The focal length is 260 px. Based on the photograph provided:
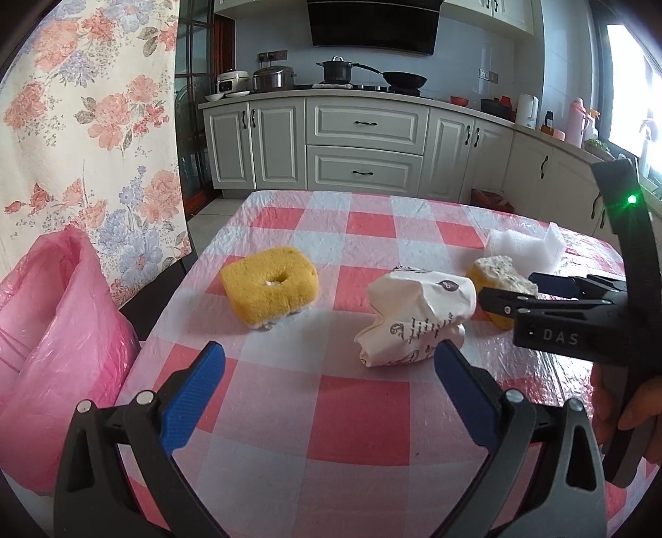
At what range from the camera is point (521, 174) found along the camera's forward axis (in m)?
1.105

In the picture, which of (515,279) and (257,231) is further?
(257,231)

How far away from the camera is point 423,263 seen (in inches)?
9.53

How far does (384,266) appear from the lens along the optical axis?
23.8 cm

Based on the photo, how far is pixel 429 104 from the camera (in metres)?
1.157

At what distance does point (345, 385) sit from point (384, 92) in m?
1.528

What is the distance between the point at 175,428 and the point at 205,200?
6.821 ft

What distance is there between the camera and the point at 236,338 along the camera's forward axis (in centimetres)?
17.4

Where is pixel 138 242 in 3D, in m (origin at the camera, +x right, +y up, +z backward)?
(-0.396, 0.062, -0.419)

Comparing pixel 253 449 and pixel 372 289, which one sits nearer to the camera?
pixel 253 449

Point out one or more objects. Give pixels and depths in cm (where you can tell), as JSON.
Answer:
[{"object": "crumpled paper cup", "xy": [416, 321], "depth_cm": 13.7}, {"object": "floral curtain", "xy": [83, 124]}, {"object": "pink trash bag", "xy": [50, 344]}]

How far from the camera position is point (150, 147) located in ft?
1.286

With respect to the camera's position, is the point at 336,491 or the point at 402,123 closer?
the point at 336,491

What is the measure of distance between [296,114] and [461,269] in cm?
151.5

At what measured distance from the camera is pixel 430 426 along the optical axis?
0.124m

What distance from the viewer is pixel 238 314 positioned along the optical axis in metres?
0.168

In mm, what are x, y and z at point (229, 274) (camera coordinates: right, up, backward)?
(-74, -1, -179)

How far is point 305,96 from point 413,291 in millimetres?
1565
